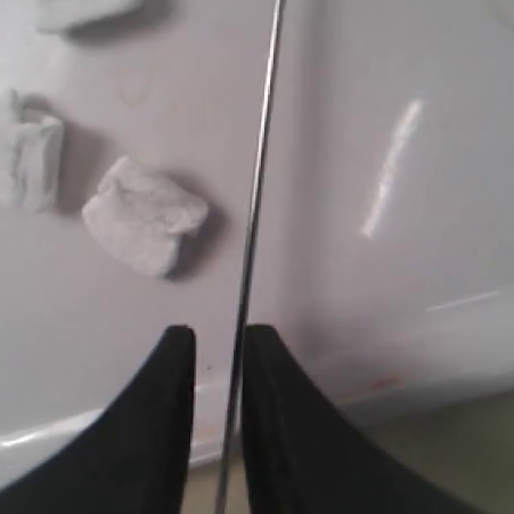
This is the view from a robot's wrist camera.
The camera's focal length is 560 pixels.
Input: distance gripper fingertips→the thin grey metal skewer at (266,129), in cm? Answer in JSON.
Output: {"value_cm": 5.7}
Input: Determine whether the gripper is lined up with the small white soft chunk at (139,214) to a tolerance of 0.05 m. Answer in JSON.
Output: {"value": true}
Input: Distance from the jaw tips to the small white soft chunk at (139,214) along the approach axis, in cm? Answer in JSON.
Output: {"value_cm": 2.8}
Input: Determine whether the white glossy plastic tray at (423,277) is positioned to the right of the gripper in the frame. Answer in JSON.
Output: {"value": true}
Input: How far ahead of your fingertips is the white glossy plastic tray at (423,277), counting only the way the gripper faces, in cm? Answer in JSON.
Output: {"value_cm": 1.9}
